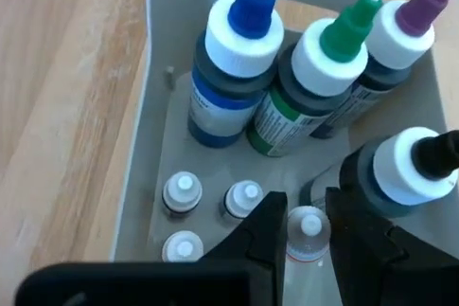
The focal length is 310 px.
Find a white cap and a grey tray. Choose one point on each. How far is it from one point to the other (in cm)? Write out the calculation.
White cap: pixel (183, 247), depth ≈ 12.8 cm
Grey tray: pixel (167, 153), depth ≈ 18.2 cm
Offset in the image plane ≈ 4.6 cm
Depth offset = 18.2 − 12.8 = 5.4 cm
Distance = √(offset in the image plane² + depth offset²) = √(4.6² + 5.4²) = 7.1 cm
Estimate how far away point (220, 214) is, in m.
0.178
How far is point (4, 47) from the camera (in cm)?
17.7
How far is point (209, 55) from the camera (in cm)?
11.4
